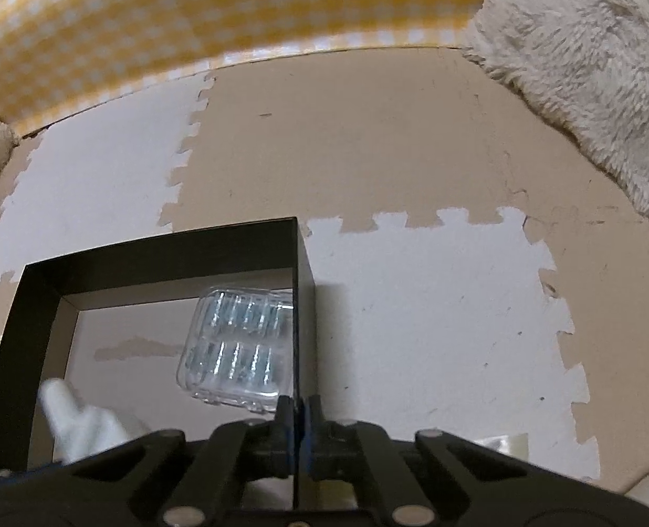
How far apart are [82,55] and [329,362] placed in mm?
494

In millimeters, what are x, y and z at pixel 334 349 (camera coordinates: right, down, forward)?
(6, 51, 229)

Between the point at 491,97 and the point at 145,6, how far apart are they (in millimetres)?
391

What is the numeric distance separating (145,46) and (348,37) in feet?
0.831

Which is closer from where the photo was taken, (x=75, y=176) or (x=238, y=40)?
(x=75, y=176)

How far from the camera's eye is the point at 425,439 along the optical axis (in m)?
0.084

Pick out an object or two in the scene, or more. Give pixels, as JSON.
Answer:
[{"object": "clear case", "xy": [240, 348]}]

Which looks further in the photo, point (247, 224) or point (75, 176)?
point (75, 176)

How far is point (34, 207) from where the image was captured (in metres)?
0.362

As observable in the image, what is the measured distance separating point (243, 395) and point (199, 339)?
47 mm

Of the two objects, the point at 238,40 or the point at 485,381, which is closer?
the point at 485,381

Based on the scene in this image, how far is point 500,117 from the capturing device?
33.5cm

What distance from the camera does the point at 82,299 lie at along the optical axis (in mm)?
253

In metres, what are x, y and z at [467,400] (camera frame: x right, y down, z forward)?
(0.082, 0.076, 0.202)

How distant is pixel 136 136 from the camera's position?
39.4 cm

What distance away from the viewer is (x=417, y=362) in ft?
0.715

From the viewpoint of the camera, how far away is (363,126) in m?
0.341

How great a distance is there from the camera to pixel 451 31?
1.340ft
